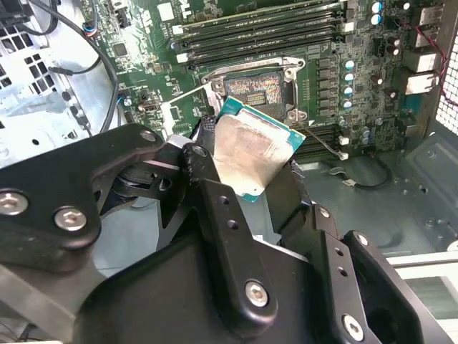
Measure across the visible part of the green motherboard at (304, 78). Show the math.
Physical size ≈ 29.8 cm
Opposite edges: (118, 78), (434, 78)
Size in pixels = 434 - 118 = 316 px
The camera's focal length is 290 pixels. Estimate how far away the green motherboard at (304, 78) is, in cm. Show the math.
Distance = focal length · physical size / size in pixels = 290 · 29.8 / 316 = 27.3 cm
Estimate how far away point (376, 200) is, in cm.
27.9
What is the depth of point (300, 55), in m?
0.27
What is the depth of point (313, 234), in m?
0.10
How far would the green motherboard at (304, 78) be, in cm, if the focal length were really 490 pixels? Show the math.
Distance = focal length · physical size / size in pixels = 490 · 29.8 / 316 = 46.2 cm
